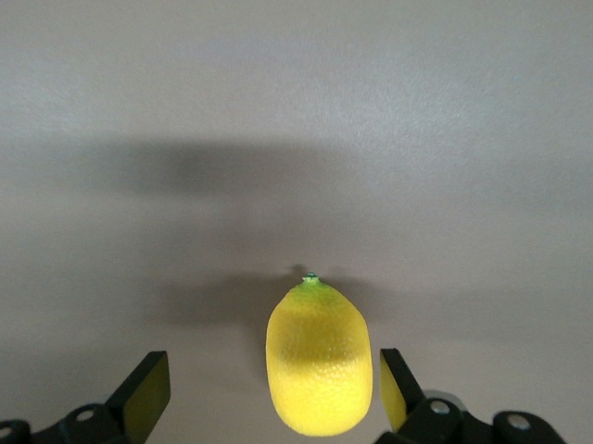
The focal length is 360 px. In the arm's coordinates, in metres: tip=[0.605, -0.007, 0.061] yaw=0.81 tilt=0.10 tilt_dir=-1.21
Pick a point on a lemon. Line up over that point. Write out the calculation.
Lemon: at (320, 359)
Where the gripper would land: (279, 329)
Offset right in the image ≈ 0.020 m
Offset up in the image ≈ -0.008 m
Image right, in the arm's axes = (cos(yaw), sin(yaw)) = (cos(0.81), sin(0.81)) = (0.689, 0.724)
Image up, in the arm's axes = (-sin(yaw), cos(yaw)) = (-0.724, 0.689)
Move = offset right × image right + offset up × image up = 0.020 × (0.689, 0.724) + (-0.008) × (-0.724, 0.689) = (0.020, 0.009) m
Goal = tip + move = (0.605, -0.007) + (0.020, 0.009) = (0.625, 0.002) m
Length of the move = √(0.020² + 0.009²) = 0.022 m
Lined up before the move (within 0.02 m)? 0.022 ≥ 0.02, so no
